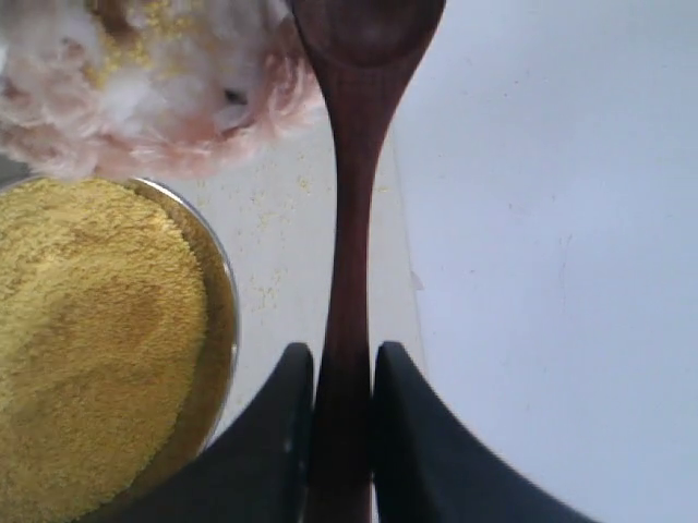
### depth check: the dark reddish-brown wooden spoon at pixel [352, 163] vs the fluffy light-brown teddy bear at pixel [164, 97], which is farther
the fluffy light-brown teddy bear

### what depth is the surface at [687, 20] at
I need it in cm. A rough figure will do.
approximately 37 cm

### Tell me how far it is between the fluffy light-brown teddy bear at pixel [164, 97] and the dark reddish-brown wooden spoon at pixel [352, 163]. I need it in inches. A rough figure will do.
approximately 3 in

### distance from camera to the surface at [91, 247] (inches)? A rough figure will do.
approximately 9 in

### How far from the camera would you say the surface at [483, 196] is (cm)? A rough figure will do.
approximately 49 cm

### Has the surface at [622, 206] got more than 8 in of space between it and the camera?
yep

